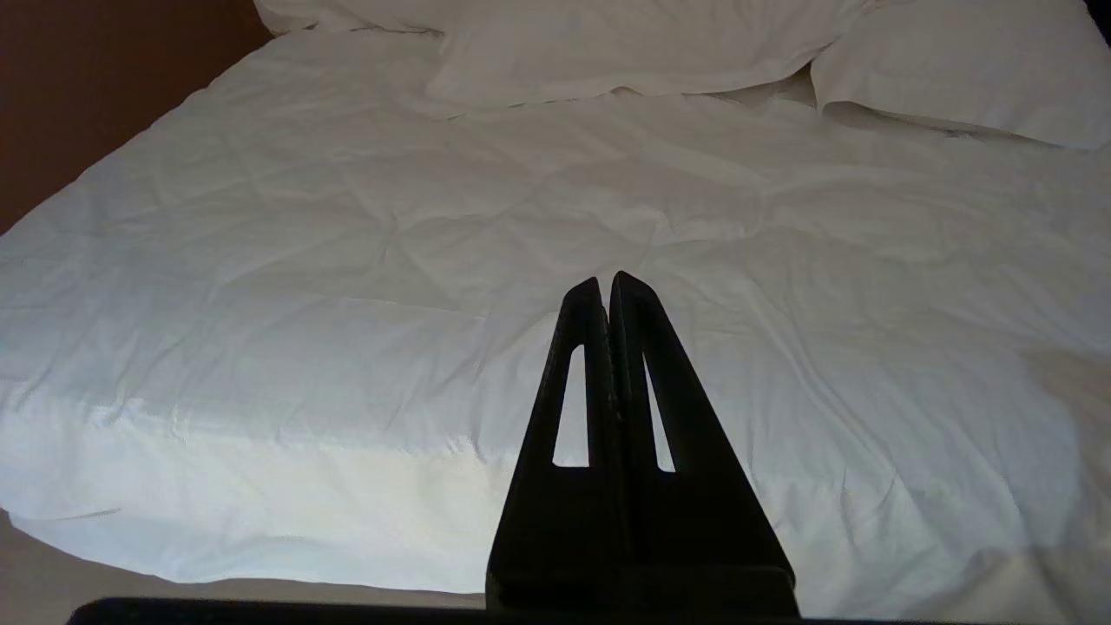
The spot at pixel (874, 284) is 0.0 centimeters above the bed.
